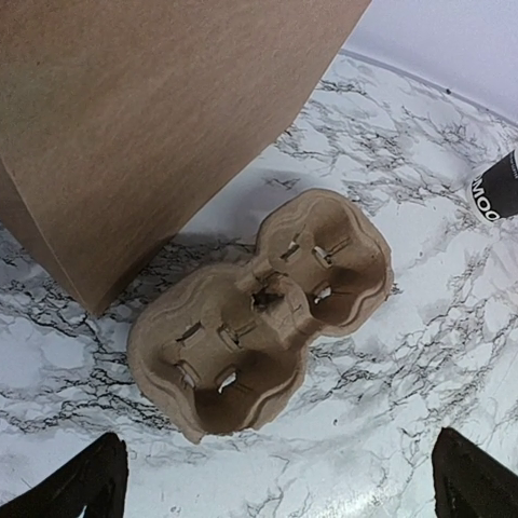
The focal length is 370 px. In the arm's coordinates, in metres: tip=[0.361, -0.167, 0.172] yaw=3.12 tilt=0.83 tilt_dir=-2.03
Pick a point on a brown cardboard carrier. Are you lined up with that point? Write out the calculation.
Brown cardboard carrier: at (217, 350)
Spot straight below the gripper: (193, 414)
Gap right in the image ≈ 0.024 m
Gap up in the image ≈ 0.043 m
Image right, in the arm's axes = (cos(yaw), sin(yaw)) = (cos(3.12), sin(3.12)) = (-1.000, 0.022)
Image up, in the arm's axes = (-sin(yaw), cos(yaw)) = (-0.022, -1.000)
Move = gap right · image right + gap up · image up = 0.024 · (-1.000, 0.022) + 0.043 · (-0.022, -1.000) = (-0.025, -0.042) m
Goal = tip + move = (0.361, -0.167) + (-0.025, -0.042) = (0.336, -0.209) m
Distance to move = √((-0.025)² + (-0.042)²) = 0.049 m
Lined up (within 0.02 m)? 0.049 ≥ 0.02, so no
